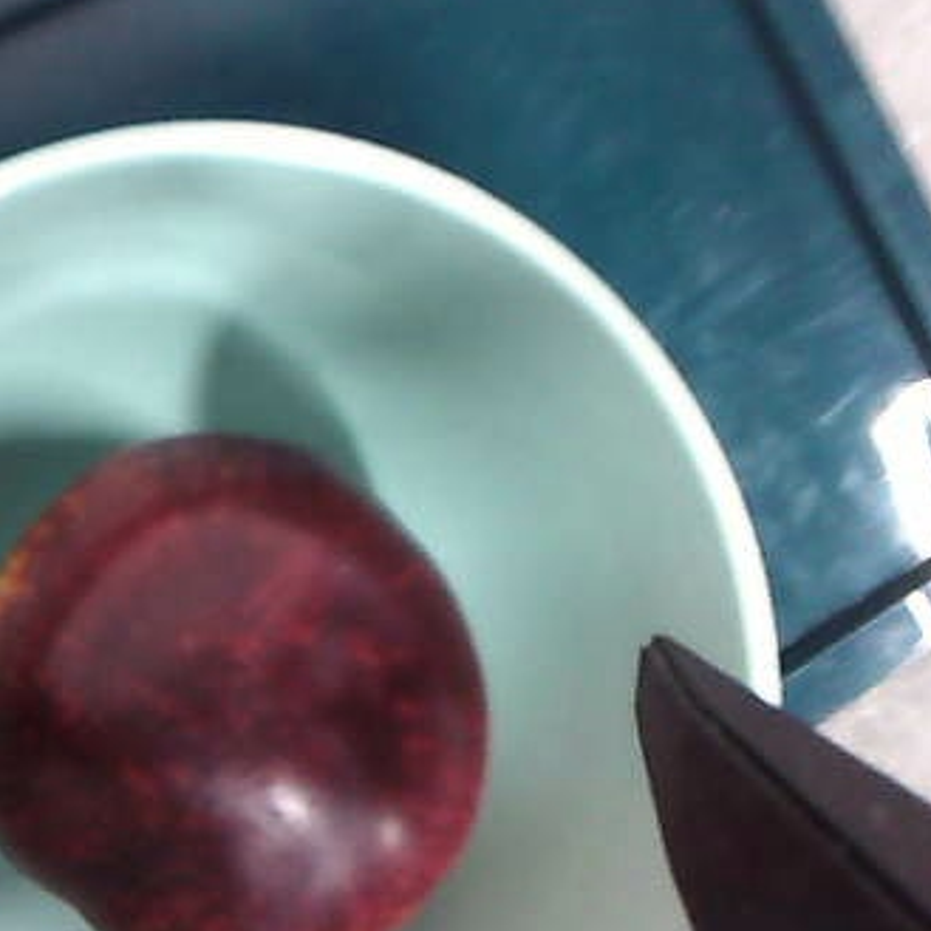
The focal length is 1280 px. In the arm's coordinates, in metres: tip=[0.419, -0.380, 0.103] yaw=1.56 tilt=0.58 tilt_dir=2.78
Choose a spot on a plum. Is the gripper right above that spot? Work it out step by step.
Plum: pixel (224, 748)
Where the gripper would land: (280, 676)
Offset right in the picture ≈ -0.005 m
Offset up in the picture ≈ -0.006 m
Picture right, in the arm's axes = (cos(yaw), sin(yaw)) = (cos(1.56), sin(1.56)) = (0.011, 1.000)
Picture up, in the arm's axes = (-sin(yaw), cos(yaw)) = (-1.000, 0.011)
Move = offset right × picture right + offset up × picture up = -0.005 × (0.011, 1.000) + (-0.006) × (-1.000, 0.011) = (0.006, -0.005) m
Goal = tip + move = (0.419, -0.380) + (0.006, -0.005) = (0.425, -0.385) m
Distance to move = √(0.006² + (-0.005)²) = 0.008 m
Lined up (within 0.02 m)? 0.008 < 0.02, so yes
